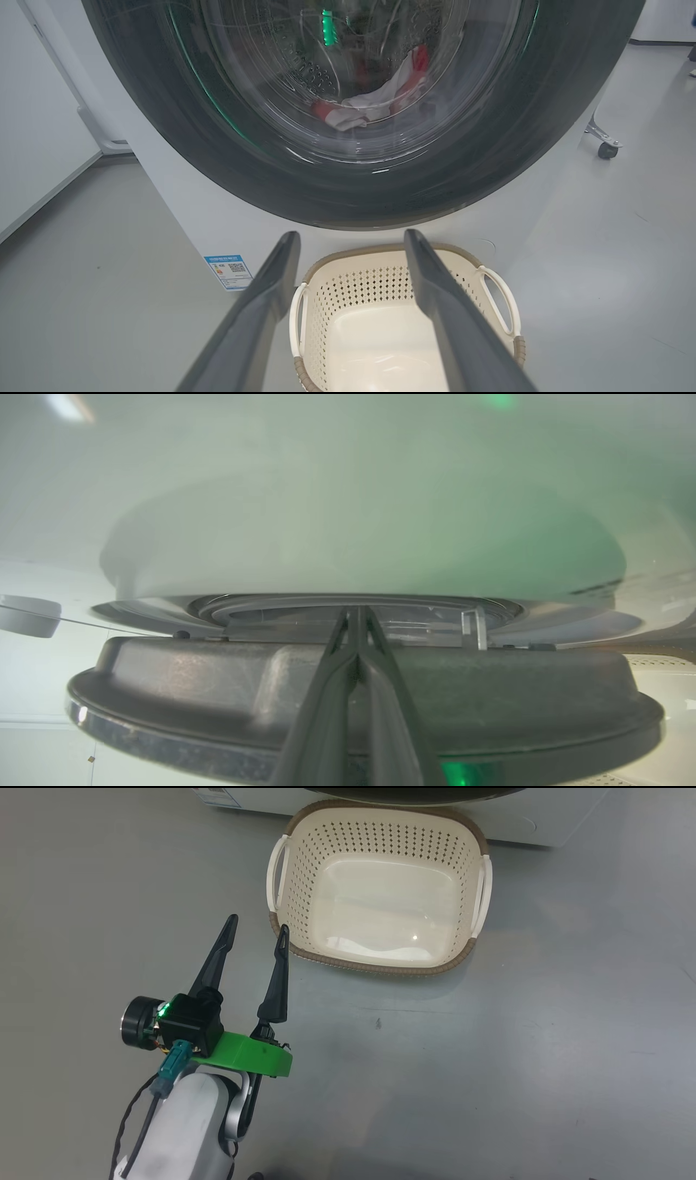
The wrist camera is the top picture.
<question>Depth estimate for the point at (631, 359), please. (in cm)</question>
<answer>Approximately 38.8 centimeters</answer>
<question>Please report the distance between the lens and the point at (109, 366). (in cm)</question>
<answer>Approximately 43.0 centimeters</answer>
<question>What's the camera's distance to the clothes @ (375, 102), in cm?</question>
<answer>Approximately 40.5 centimeters</answer>
<question>When you look at this photo, can you tell me which of the two, the point at (73, 101) or the point at (213, 43), is positioned farther away from the camera that took it?</question>
<answer>The point at (73, 101)</answer>
<question>Tell me by how much the point at (373, 64) is farther from the camera than the point at (242, 140). (in cm)</question>
<answer>Approximately 7.5 centimeters</answer>
